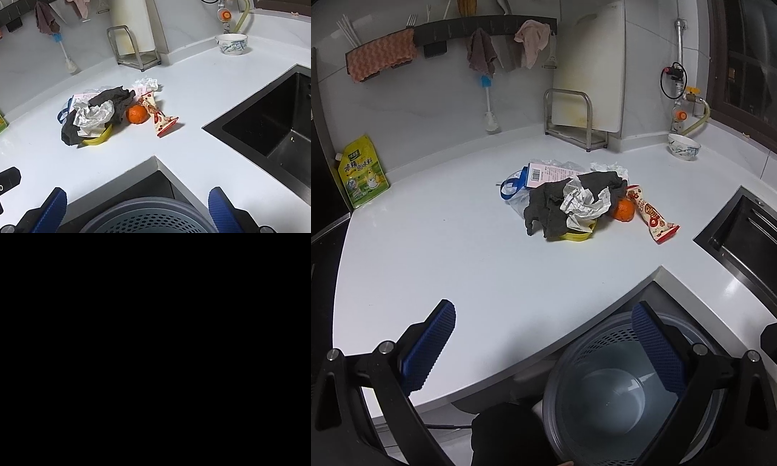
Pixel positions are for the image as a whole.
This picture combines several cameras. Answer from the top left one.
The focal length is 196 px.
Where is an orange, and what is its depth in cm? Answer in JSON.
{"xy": [136, 115], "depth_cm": 38.0}
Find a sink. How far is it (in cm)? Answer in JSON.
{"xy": [296, 132], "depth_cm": 46.8}
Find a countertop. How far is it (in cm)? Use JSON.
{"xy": [34, 148], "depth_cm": 44.8}
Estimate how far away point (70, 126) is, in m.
0.385
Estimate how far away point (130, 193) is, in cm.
34.2
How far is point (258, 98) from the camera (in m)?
0.342
